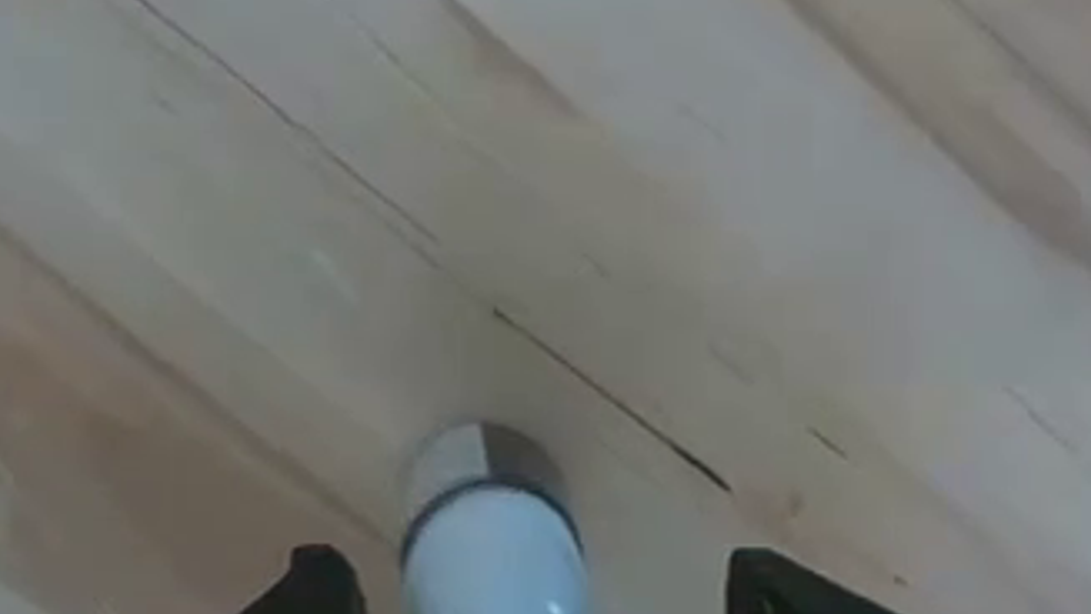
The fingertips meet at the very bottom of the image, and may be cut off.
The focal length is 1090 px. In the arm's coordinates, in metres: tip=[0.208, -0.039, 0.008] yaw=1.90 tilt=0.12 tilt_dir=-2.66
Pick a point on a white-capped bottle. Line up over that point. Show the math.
White-capped bottle: at (485, 562)
Going straight down, the gripper lands at: (547, 586)
Offset right in the image ≈ -0.007 m
Offset up in the image ≈ 0.005 m
Image right, in the arm's axes = (cos(yaw), sin(yaw)) = (cos(1.90), sin(1.90)) = (-0.323, 0.946)
Image up, in the arm's axes = (-sin(yaw), cos(yaw)) = (-0.946, -0.323)
Move = offset right × image right + offset up × image up = -0.007 × (-0.323, 0.946) + 0.005 × (-0.946, -0.323) = (-0.002, -0.008) m
Goal = tip + move = (0.208, -0.039) + (-0.002, -0.008) = (0.206, -0.047) m
Distance to move = √((-0.002)² + (-0.008)²) = 0.008 m
Lined up before moving (within 0.02 m)? 0.008 < 0.02, so yes
